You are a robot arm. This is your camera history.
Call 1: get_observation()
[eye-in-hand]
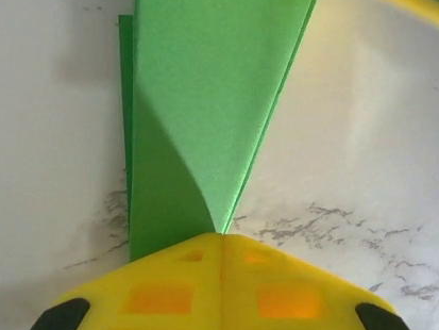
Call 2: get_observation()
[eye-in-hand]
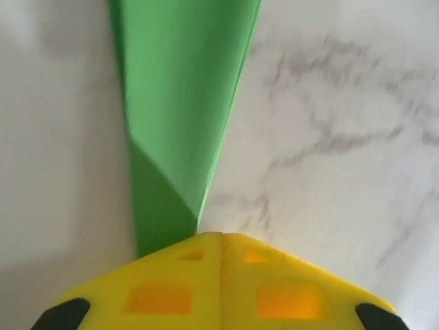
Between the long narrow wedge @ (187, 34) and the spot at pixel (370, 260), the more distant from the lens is the spot at pixel (370, 260).
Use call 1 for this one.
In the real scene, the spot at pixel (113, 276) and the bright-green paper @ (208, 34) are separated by 5.0 centimeters, point to point.
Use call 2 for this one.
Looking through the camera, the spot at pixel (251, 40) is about 9.1 centimeters away.
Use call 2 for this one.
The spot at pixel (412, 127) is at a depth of 12.3 centimeters.
